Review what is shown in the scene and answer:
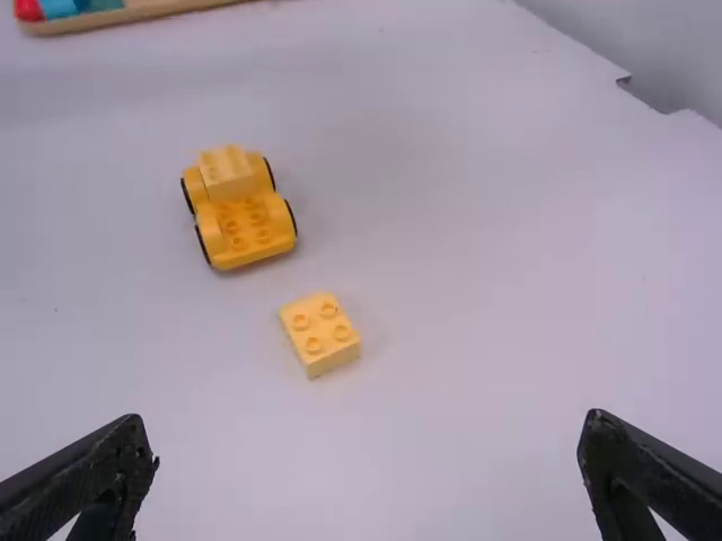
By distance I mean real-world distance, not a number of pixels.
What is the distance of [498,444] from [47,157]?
0.382 metres

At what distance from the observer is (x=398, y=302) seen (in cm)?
27.5

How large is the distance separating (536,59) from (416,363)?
0.381 metres

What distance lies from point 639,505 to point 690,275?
0.279 metres

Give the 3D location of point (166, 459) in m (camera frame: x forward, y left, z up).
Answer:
(0.216, 0.096, -0.090)

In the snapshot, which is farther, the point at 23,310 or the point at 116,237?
the point at 116,237

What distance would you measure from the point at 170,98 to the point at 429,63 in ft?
0.827

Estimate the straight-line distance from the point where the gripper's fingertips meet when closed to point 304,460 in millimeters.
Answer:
139

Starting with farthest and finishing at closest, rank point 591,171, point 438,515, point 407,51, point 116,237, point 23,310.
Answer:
point 407,51
point 591,171
point 116,237
point 23,310
point 438,515

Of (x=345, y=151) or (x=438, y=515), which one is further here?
(x=345, y=151)

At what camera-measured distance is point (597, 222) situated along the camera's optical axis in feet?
1.060

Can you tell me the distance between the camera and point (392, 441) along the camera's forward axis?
0.225m

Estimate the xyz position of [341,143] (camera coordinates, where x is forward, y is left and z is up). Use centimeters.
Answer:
(36.6, 1.8, 10.9)

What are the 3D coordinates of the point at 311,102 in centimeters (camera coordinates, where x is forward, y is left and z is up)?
(40.0, 4.6, 15.7)

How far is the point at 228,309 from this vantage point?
26.8cm

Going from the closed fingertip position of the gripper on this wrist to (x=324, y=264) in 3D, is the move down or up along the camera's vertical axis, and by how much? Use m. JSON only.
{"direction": "up", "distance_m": 0.042}

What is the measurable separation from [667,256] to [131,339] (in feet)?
1.160

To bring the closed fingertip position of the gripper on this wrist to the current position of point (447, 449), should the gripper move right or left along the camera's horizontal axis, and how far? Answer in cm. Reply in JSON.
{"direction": "right", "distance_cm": 4.2}

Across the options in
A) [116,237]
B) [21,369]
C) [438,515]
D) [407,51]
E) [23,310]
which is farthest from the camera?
[407,51]

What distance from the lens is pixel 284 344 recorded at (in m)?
0.255

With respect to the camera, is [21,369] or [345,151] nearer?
[21,369]

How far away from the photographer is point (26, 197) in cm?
31.7

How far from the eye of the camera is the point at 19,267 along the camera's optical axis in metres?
0.281

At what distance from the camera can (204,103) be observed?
0.394 meters

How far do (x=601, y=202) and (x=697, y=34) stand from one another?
22.2 centimetres

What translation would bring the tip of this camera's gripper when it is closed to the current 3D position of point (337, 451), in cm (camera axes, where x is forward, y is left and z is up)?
(12.6, 1.3, -5.3)

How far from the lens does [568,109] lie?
1.340 ft
